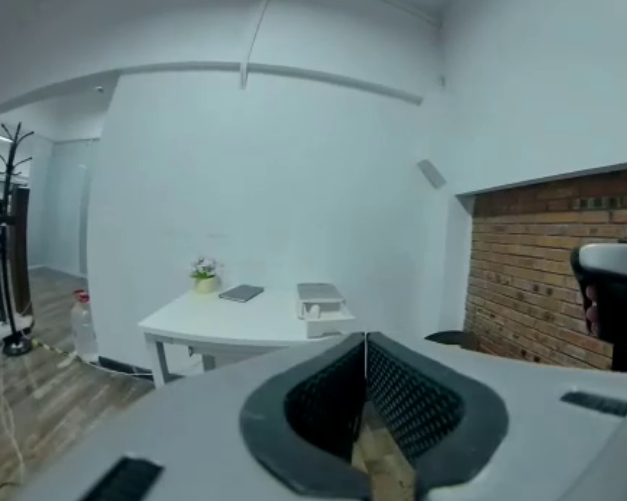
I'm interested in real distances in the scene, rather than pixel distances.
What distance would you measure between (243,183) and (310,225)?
47.2 centimetres

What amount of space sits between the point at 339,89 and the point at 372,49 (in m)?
0.426

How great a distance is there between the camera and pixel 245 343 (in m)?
0.733

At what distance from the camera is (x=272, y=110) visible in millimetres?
1234

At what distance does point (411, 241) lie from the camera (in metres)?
1.383

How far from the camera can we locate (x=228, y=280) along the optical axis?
1325 mm

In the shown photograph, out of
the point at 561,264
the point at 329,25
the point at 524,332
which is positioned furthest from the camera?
the point at 329,25

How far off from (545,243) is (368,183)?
106.9cm

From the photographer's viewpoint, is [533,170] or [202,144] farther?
[202,144]

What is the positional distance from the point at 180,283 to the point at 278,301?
677 mm

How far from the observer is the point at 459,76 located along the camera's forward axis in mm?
1017

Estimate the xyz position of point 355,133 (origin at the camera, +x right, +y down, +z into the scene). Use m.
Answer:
(0.252, -0.760, 1.280)

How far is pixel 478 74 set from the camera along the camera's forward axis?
84.5 cm

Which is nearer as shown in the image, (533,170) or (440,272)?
(533,170)

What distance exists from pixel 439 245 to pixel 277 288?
3.530 feet

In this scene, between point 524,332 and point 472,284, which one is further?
point 472,284

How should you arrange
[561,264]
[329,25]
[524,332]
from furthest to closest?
1. [329,25]
2. [524,332]
3. [561,264]

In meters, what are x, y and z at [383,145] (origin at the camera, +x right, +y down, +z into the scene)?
(0.447, -0.704, 1.300)

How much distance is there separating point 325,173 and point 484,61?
1.260 meters

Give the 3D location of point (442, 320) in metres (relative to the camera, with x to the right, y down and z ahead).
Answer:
(0.846, 0.500, 1.288)

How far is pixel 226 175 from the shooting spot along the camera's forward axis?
126.3 centimetres

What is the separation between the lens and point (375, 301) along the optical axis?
1.406m

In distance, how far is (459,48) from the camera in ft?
3.133
